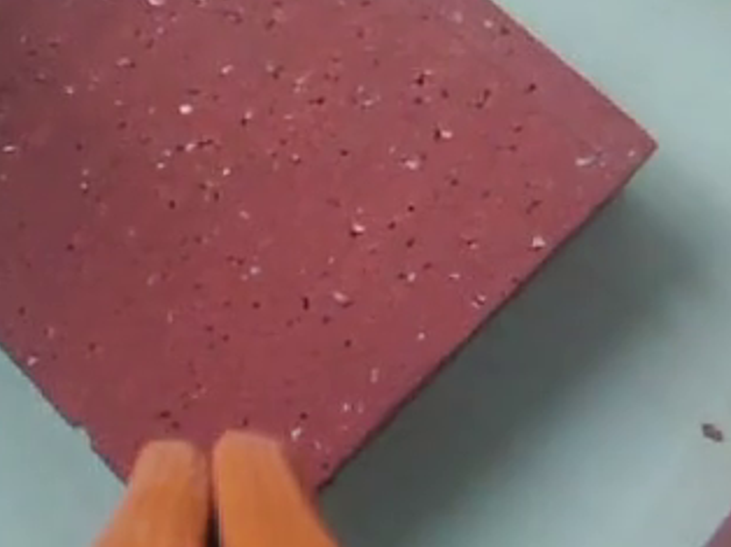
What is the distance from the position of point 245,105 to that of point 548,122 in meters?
0.058

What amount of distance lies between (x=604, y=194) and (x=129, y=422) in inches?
3.94

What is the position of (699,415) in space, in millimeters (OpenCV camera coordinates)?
(71, 30, 261)

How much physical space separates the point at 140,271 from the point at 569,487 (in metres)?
0.107

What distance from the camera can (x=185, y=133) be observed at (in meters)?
0.227

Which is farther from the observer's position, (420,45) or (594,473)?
(594,473)

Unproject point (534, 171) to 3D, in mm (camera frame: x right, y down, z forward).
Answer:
(32, -20, 222)

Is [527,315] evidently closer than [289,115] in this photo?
No

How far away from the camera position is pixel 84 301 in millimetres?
225

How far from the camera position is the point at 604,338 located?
264mm

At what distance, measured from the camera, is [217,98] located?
227mm

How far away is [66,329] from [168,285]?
0.023 metres

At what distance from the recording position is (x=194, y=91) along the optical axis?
0.748 feet

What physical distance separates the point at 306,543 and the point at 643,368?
0.593ft

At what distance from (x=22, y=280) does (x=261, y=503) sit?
14.1 cm

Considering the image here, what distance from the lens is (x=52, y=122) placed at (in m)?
0.229

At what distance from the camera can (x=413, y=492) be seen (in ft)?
0.868

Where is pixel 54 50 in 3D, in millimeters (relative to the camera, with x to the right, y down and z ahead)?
(-64, -46, 230)

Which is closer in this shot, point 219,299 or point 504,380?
point 219,299

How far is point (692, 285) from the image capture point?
26.3cm

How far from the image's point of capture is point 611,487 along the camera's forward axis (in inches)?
10.30
